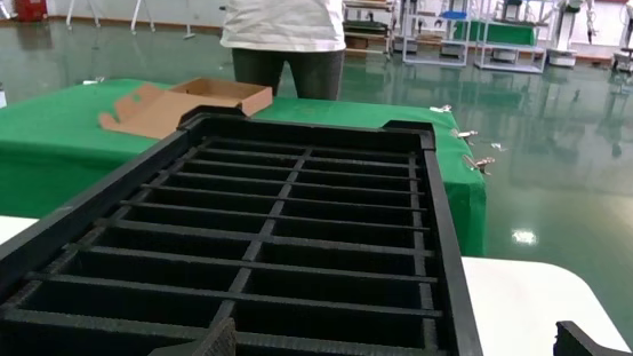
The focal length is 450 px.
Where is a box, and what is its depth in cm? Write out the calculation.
Pixel: (151, 112)
Opposite edges: (98, 117), (272, 98)
Span in pixels = sqrt((272 - 98)^2 + (117 - 98)^2) = 175 px
Physical span: about 44.5 cm
Distance from the camera = focal length * physical span / span in pixels = 450 * 44.5 / 175 = 114.4 cm
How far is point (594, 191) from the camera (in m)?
2.64
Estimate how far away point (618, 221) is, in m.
2.30
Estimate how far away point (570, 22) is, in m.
6.23
